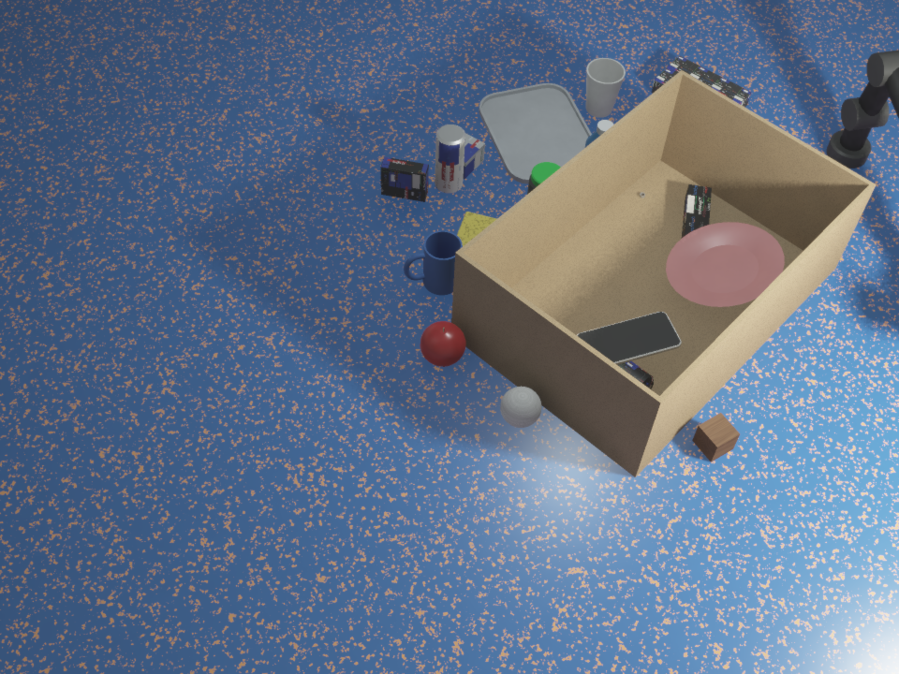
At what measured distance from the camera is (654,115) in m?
2.063

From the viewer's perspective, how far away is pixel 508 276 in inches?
78.20

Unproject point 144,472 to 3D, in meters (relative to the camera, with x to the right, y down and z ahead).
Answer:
(-0.477, 0.212, 1.792)

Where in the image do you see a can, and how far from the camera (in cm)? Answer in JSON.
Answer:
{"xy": [449, 158], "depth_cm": 208.2}

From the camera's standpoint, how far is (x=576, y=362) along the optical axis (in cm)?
173.3

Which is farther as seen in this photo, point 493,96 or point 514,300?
point 493,96

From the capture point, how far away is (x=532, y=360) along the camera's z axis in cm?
182.3

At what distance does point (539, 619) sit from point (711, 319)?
641mm

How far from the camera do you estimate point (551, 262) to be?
6.779 ft

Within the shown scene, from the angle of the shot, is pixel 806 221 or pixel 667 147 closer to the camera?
pixel 806 221

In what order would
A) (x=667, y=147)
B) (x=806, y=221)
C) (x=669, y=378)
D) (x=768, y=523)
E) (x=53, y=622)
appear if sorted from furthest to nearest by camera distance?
(x=667, y=147) → (x=806, y=221) → (x=669, y=378) → (x=768, y=523) → (x=53, y=622)

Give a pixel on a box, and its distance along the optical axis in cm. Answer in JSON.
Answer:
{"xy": [405, 179], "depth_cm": 210.6}

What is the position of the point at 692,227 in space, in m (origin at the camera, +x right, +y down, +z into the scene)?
(0.441, -0.198, 2.077)

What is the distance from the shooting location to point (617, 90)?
2.241 metres

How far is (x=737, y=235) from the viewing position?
6.658ft

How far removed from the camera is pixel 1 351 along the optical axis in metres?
1.917

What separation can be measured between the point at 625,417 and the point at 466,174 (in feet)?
2.182

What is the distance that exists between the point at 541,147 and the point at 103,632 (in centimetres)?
120.1

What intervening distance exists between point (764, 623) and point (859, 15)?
1.469 m
